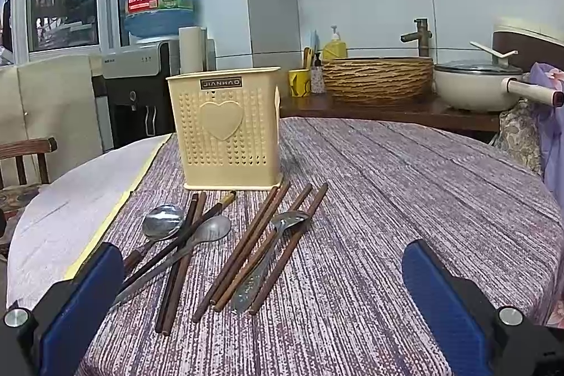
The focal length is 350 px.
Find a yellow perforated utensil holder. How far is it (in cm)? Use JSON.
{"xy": [228, 136], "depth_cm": 43.4}
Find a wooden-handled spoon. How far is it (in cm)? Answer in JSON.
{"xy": [159, 225], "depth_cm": 33.3}
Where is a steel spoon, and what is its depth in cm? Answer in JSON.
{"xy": [213, 228], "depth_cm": 33.6}
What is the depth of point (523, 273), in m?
0.21
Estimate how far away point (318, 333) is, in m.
0.20
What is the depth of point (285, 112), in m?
1.09
